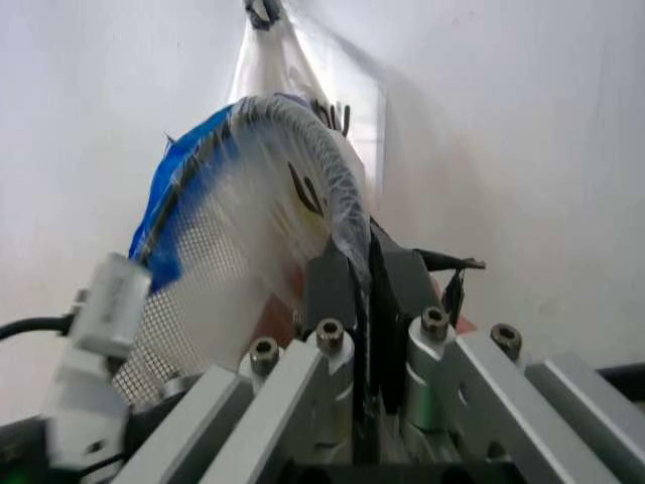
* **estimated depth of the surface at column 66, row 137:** 0.488 m
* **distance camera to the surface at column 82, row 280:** 0.565 m
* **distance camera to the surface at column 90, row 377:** 0.159 m
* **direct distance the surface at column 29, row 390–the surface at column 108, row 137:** 0.481 m
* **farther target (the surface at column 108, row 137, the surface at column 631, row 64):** the surface at column 108, row 137
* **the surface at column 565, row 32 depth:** 0.384 m
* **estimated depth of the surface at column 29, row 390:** 0.663 m
